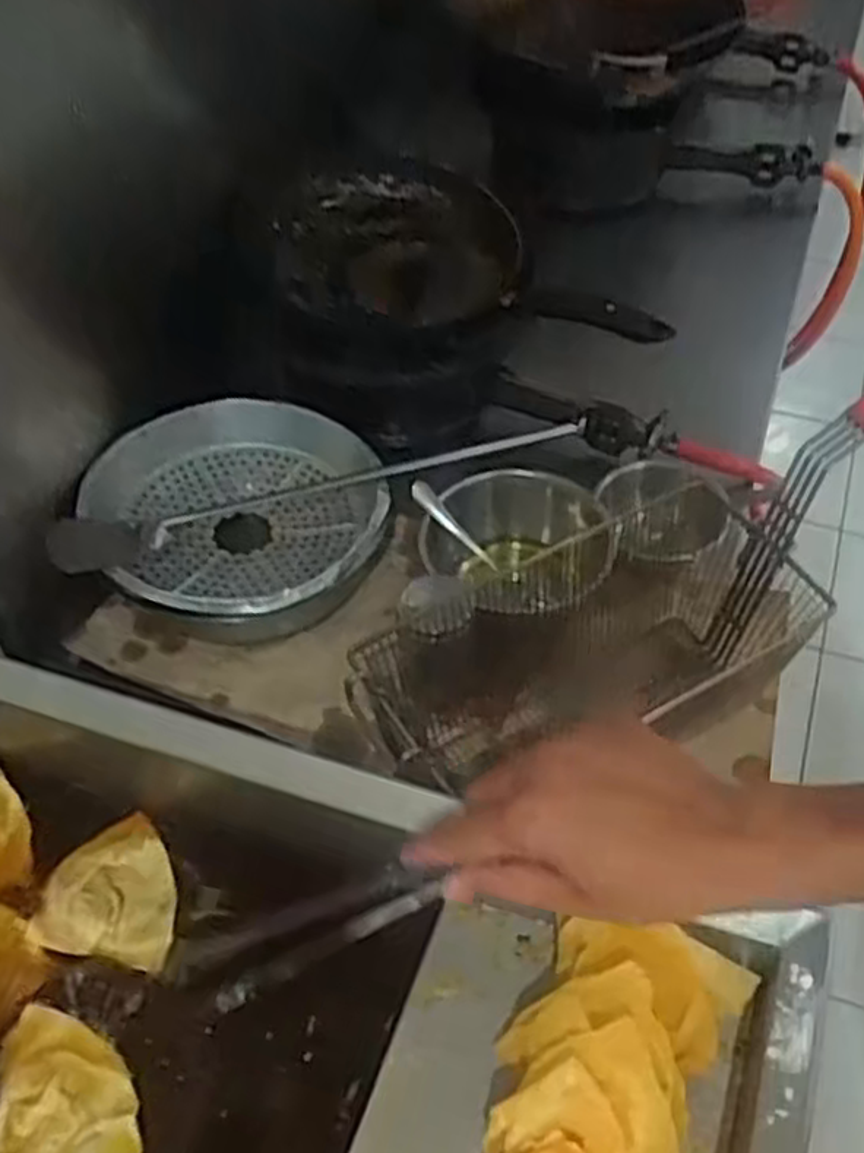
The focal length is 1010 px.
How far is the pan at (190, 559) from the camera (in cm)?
93.2
